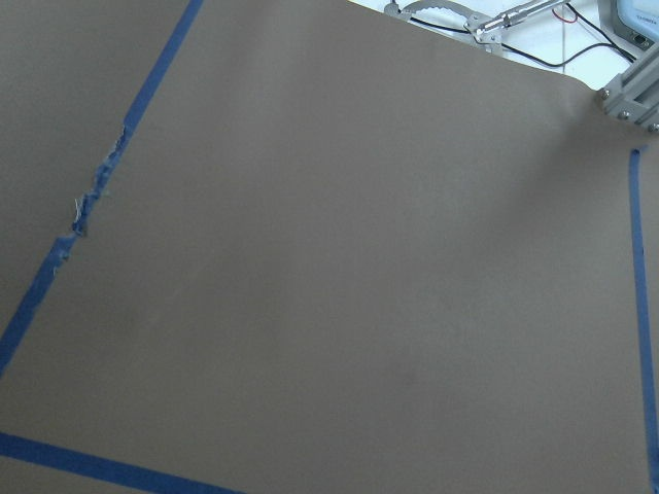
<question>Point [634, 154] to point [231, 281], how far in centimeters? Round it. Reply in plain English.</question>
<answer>Estimated: 37 centimetres.</answer>
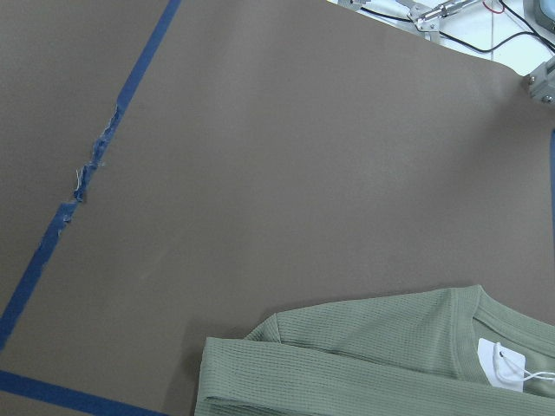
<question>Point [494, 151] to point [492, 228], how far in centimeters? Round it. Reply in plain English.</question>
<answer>Estimated: 8 centimetres.</answer>
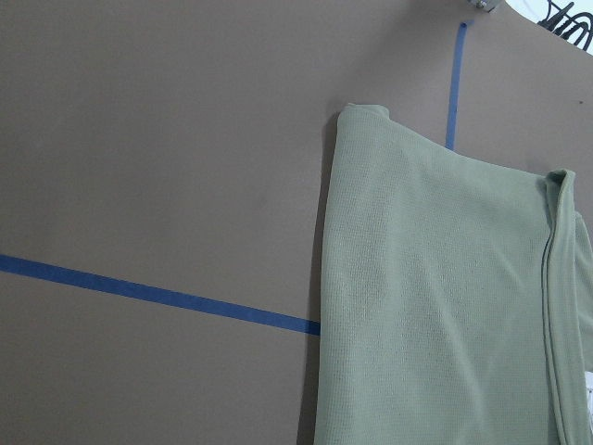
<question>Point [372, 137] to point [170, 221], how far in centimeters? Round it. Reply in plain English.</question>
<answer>Estimated: 19 centimetres.</answer>
